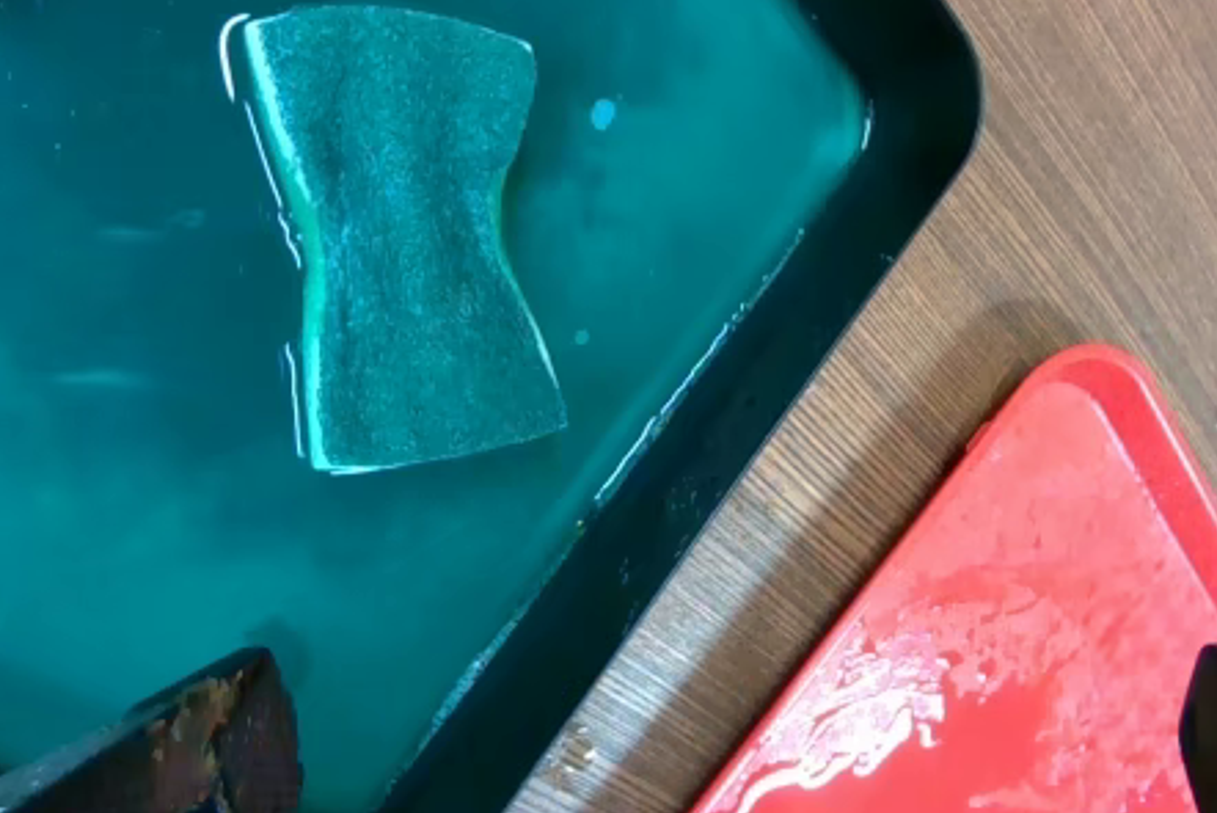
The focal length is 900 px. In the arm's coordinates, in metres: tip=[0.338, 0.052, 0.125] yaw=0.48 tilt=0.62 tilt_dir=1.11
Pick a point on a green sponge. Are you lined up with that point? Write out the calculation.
Green sponge: pixel (392, 86)
Where the gripper would land if lowered straight down: (449, 469)
Error right in the image ~ -0.015 m
Error up in the image ~ 0.081 m
Image right, in the arm's axes = (cos(yaw), sin(yaw)) = (cos(0.48), sin(0.48)) = (0.887, 0.462)
Image up, in the arm's axes = (-sin(yaw), cos(yaw)) = (-0.462, 0.887)
Move = error right * image right + error up * image up = -0.015 * (0.887, 0.462) + 0.081 * (-0.462, 0.887) = (-0.051, 0.065) m
New position = tip + move = (0.338, 0.052) + (-0.051, 0.065) = (0.287, 0.117) m
Length of the move = sqrt((-0.051)**2 + 0.065**2) = 0.083 m
Lined up (within 0.02 m)? 0.083 >= 0.02, so no
